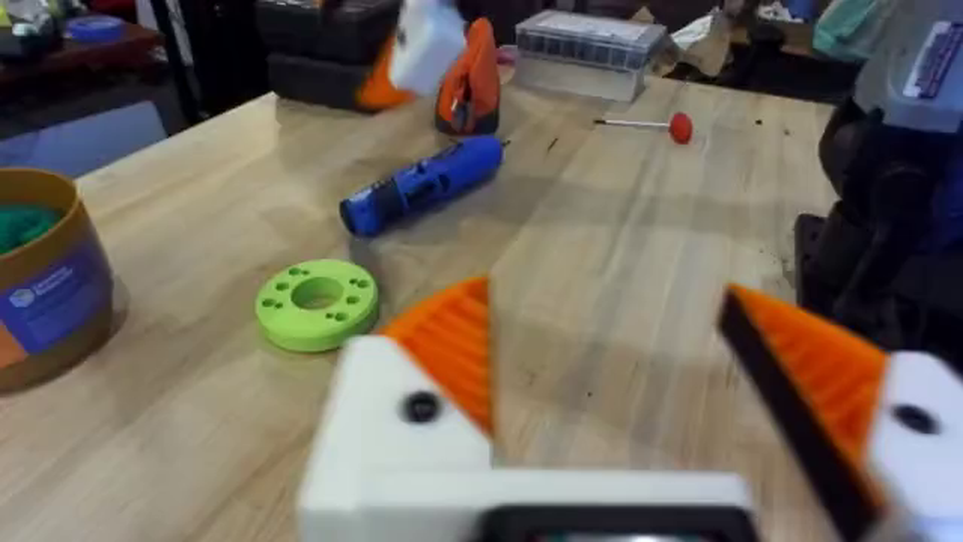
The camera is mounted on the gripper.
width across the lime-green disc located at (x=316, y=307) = 3 inches
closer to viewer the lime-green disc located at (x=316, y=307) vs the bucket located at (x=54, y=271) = the bucket
